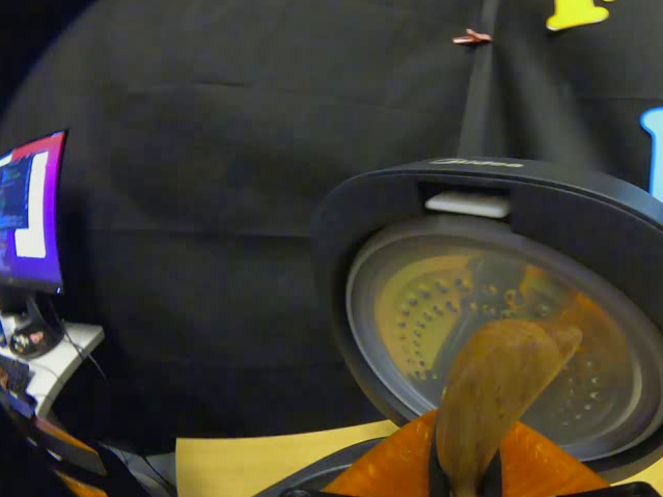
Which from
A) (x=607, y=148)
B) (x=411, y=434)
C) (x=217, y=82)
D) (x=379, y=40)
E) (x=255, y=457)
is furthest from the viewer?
(x=379, y=40)

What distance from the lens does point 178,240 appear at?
0.837 meters

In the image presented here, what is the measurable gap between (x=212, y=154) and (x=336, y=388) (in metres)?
0.919

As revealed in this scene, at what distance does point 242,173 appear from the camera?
2.853 feet

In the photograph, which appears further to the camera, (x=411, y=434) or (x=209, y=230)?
(x=209, y=230)

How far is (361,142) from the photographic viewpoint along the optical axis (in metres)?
0.970

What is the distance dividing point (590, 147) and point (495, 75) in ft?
1.462

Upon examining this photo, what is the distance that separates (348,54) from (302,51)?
5.94 inches

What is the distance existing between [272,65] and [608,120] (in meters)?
0.903

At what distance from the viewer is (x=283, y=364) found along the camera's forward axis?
3.271 ft

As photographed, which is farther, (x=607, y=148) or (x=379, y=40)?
(x=379, y=40)

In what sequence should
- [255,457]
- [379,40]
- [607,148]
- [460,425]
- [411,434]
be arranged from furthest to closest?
[379,40] → [607,148] → [255,457] → [411,434] → [460,425]

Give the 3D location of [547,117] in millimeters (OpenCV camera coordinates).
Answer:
(520, -405, 669)

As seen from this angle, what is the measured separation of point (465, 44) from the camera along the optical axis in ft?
2.905

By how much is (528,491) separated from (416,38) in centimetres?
128.5

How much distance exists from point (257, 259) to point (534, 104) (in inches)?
35.58

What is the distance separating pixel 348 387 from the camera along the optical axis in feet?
3.587

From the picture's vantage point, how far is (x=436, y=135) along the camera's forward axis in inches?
39.51

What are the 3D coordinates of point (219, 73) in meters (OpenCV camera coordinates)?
(-0.375, -0.532, 0.772)

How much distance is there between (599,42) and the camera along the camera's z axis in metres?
0.474

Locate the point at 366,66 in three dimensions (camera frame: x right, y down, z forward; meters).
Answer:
(0.052, -0.647, 0.915)

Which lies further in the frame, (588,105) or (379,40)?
(379,40)

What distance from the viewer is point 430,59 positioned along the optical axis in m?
0.942
